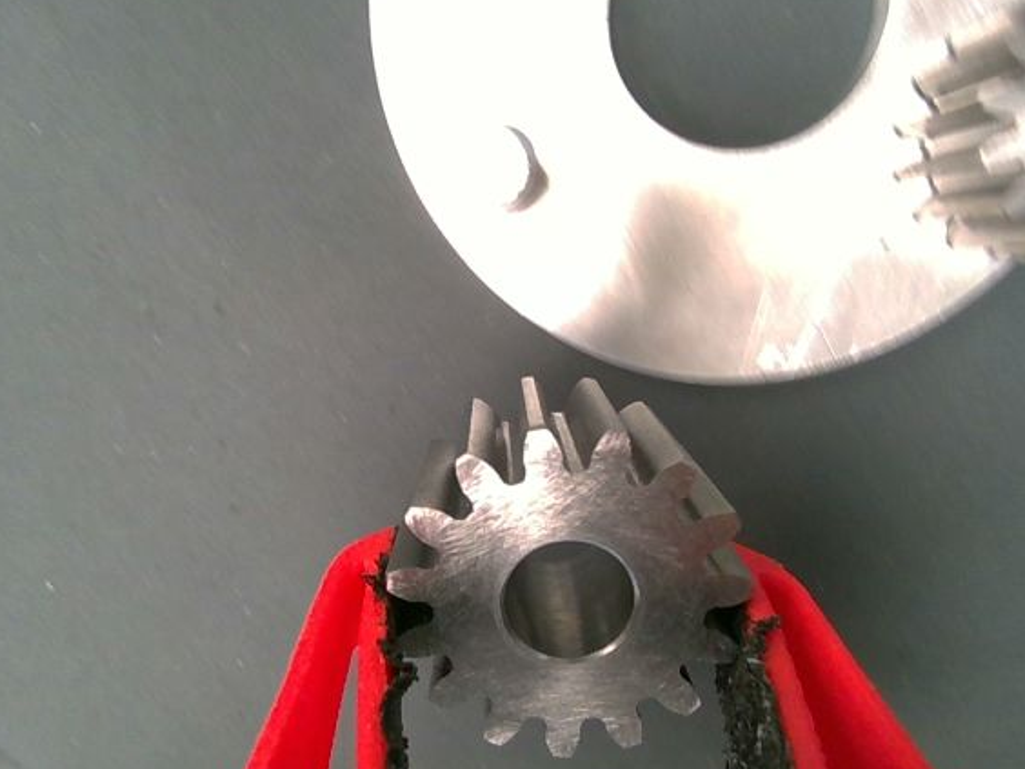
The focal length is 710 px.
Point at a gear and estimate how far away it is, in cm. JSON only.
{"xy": [504, 535], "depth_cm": 7.7}
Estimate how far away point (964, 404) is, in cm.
14.7
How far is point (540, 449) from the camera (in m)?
0.074
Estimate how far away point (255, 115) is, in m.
0.146
